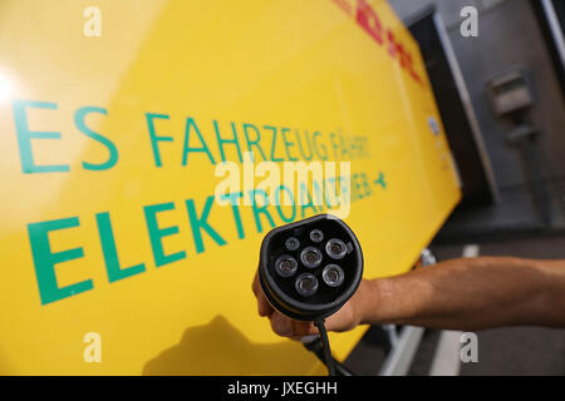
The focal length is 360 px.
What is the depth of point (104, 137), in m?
0.248
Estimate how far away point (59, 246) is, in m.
0.214
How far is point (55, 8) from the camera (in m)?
0.245
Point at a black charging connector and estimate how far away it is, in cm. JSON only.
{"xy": [310, 271], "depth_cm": 22.7}
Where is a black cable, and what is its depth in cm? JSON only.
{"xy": [325, 347], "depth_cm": 23.2}
